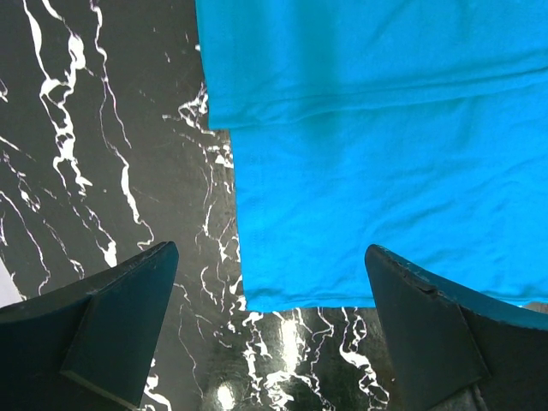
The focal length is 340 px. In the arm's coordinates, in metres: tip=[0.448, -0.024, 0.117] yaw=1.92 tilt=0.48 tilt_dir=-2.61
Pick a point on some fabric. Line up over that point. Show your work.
Fabric: pixel (387, 122)
Where the gripper would land: (286, 181)
Offset right in the picture ~ 0.065 m
Offset up in the picture ~ 0.045 m
Picture right, in the arm's axes = (cos(yaw), sin(yaw)) = (cos(1.92), sin(1.92)) = (-0.342, 0.940)
Picture up, in the arm's axes = (-sin(yaw), cos(yaw)) = (-0.940, -0.342)
Move = offset right * picture right + offset up * picture up = 0.065 * (-0.342, 0.940) + 0.045 * (-0.940, -0.342) = (-0.065, 0.046) m
New position = tip + move = (0.448, -0.024) + (-0.065, 0.046) = (0.383, 0.022) m
Distance to move = sqrt((-0.065)**2 + 0.046**2) = 0.080 m
Lined up already (within 0.02 m)? 0.080 >= 0.02, so no
